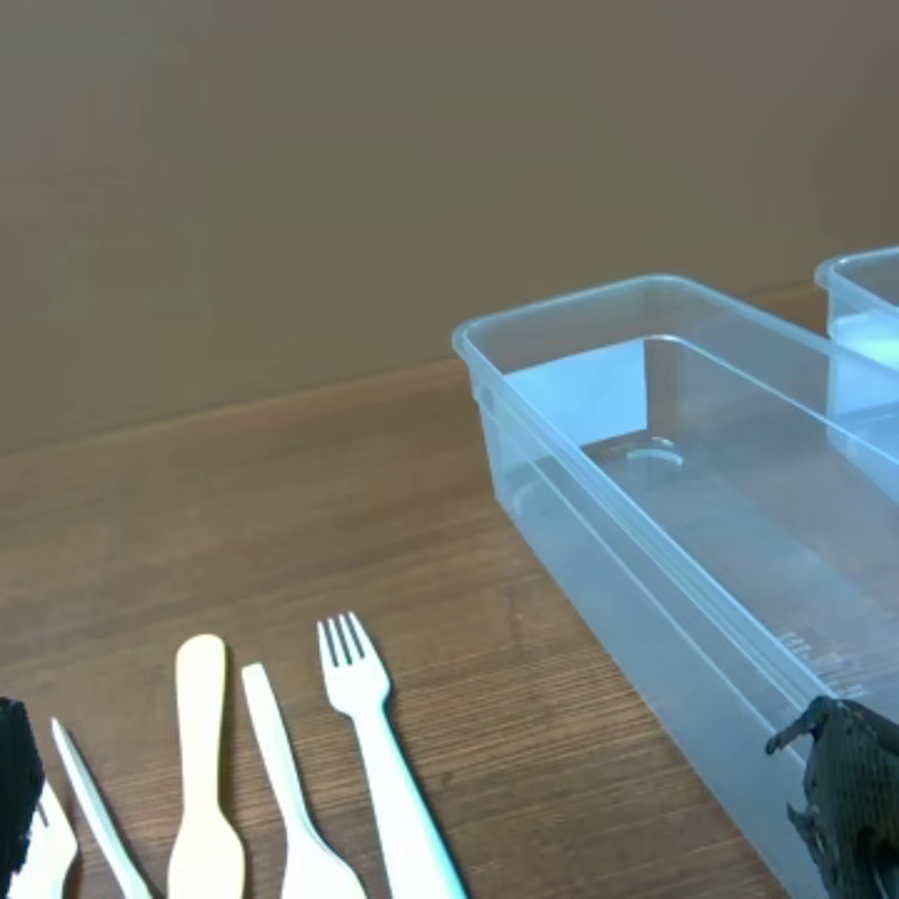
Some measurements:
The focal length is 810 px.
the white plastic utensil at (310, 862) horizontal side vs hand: left
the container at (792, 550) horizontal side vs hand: right
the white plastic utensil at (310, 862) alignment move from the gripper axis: 3.9 cm left, 17.7 cm down
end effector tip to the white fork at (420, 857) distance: 20.6 cm
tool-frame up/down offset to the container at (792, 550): 13.6 cm down
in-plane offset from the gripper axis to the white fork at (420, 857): 0.1 cm left, 17.1 cm down
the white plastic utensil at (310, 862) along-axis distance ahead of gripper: 11.6 cm
